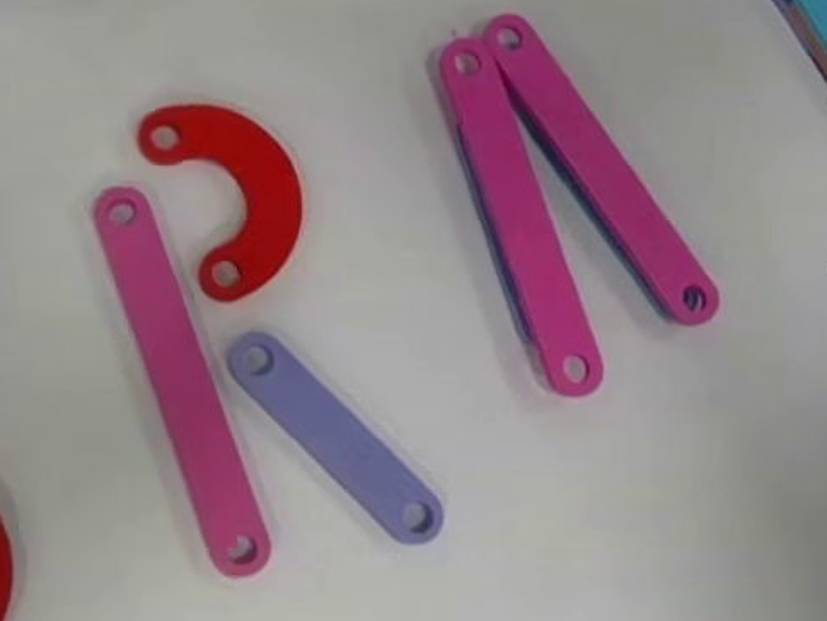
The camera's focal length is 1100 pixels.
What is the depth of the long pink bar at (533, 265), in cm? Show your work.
Actual size ≈ 13.0 cm
Edge pixels: (454, 42), (579, 394)
Size in the image = √((579 - 454)² + (394 - 42)²) = 374 px
Distance = focal length · actual size / size in the image = 1100 · 13.0 / 374 = 38.2 cm
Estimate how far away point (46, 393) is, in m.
0.340
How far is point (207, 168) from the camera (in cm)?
36.9
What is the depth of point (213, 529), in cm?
33.5
